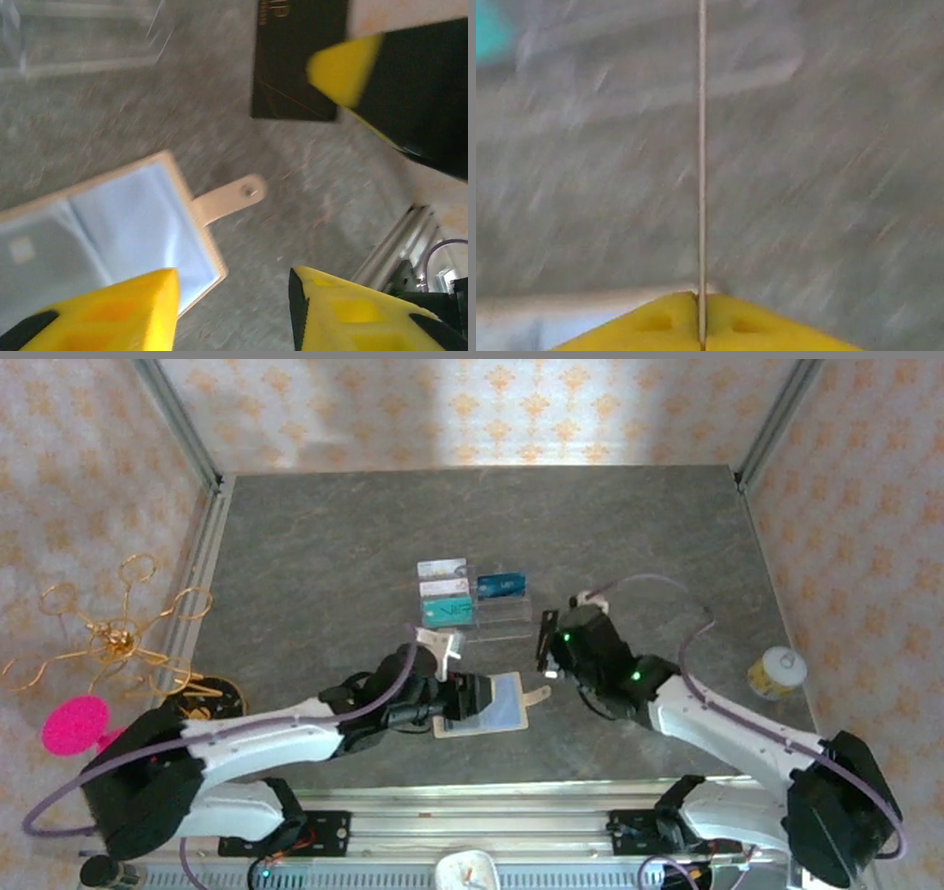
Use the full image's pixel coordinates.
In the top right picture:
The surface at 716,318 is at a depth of 0.08 m.
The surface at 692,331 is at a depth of 0.08 m.
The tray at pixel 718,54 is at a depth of 0.22 m.
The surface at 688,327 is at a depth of 0.08 m.
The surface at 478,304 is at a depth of 0.25 m.
